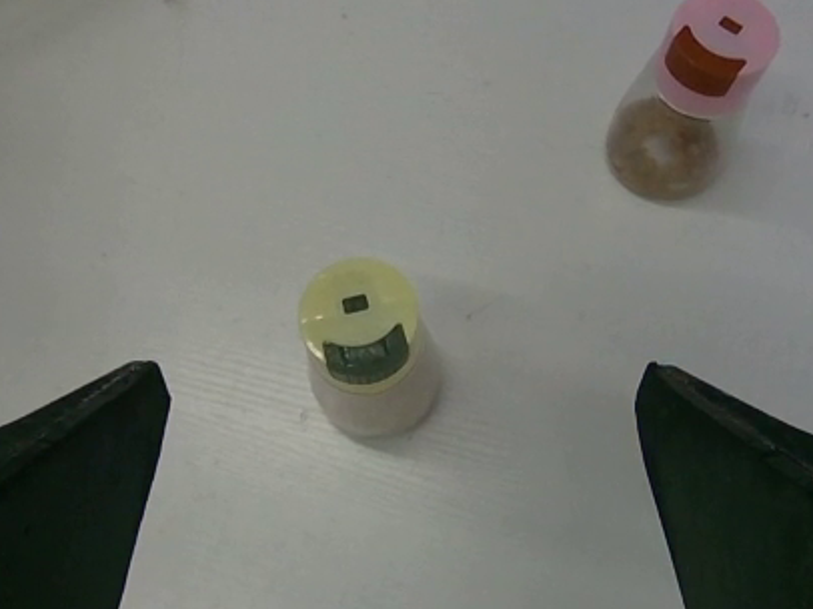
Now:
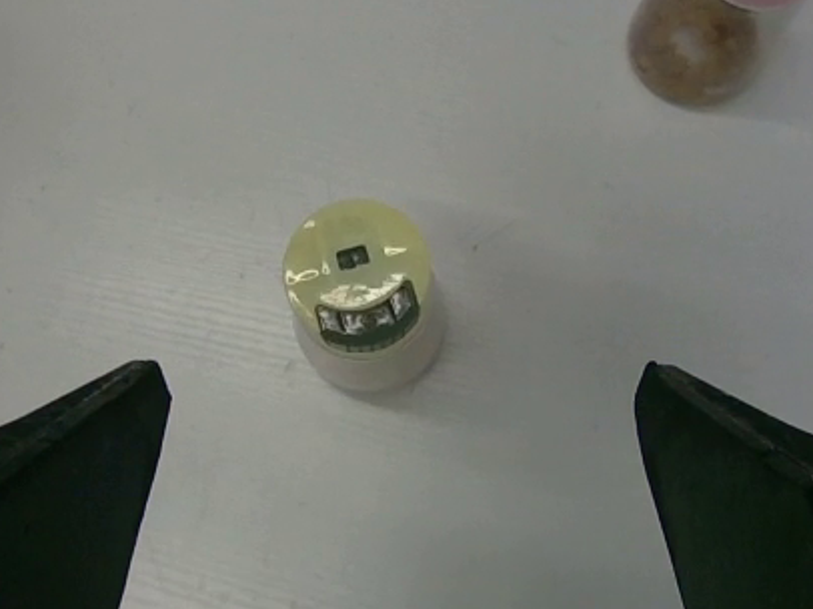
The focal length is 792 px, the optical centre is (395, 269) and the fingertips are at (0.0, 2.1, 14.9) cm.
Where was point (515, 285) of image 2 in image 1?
[504, 349]
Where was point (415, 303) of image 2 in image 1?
[405, 342]
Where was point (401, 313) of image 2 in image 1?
[393, 350]
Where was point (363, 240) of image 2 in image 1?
[364, 290]
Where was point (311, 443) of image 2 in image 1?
[319, 482]
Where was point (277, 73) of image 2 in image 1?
[306, 166]
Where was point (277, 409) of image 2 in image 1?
[291, 450]
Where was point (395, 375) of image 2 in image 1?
[394, 421]
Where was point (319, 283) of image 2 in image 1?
[327, 324]
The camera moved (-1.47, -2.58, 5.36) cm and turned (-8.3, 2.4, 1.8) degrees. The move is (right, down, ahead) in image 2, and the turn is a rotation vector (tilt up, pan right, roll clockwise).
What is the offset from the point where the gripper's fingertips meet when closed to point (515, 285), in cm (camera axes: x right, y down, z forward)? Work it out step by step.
In image 1: (504, 349)
Lens distortion: small
Corrected for the turn = (504, 349) rotated by (8.3, -2.4, -1.8) degrees = (471, 231)
Shift in y = 231 - 285 = -54 px
Pixels from centre = 231 - 269 = -38 px
Depth = (focal length * move down - pixels from centre * move ahead) / shift = (792 * (-2.58) - (-38) * 5.36) / (-54) = (-2043.36 - (-203.68)) / (-54) = -1839.68 / (-54) = 34.1 cm
Right of the camera = (x - centre x) * depth / focal length = (515 - 395) * 34.1 / 792 = 5.2 cm
Down from the camera = (y - centre y) * depth / focal length = (285 - 269) * 34.1 / 792 = 0.7 cm
Offset = (right, down, depth) - fingertips = (5.2, 0.7, 34.1) - (0.0, 2.1, 14.9) = (5.2, -1.4, 19.2) cm
Between the fingers? no
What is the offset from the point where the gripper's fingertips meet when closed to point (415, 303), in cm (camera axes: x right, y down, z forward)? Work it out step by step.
In image 1: (405, 342)
Lens distortion: small
Corrected for the turn = (405, 342) rotated by (8.3, -2.4, -1.8) degrees = (372, 227)
Shift in y = 227 - 303 = -76 px
Pixels from centre = 227 - 269 = -42 px
Depth = (focal length * move down - pixels from centre * move ahead) / shift = (792 * (-2.58) - (-42) * 5.36) / (-76) = (-2043.36 - (-225.12)) / (-76) = -1818.24 / (-76) = 23.9 cm
Right of the camera = (x - centre x) * depth / focal length = (415 - 395) * 23.9 / 792 = 0.6 cm
Down from the camera = (y - centre y) * depth / focal length = (303 - 269) * 23.9 / 792 = 1.0 cm
Offset = (right, down, depth) - fingertips = (0.6, 1.0, 23.9) - (0.0, 2.1, 14.9) = (0.6, -1.1, 9.0) cm
Between the fingers? no
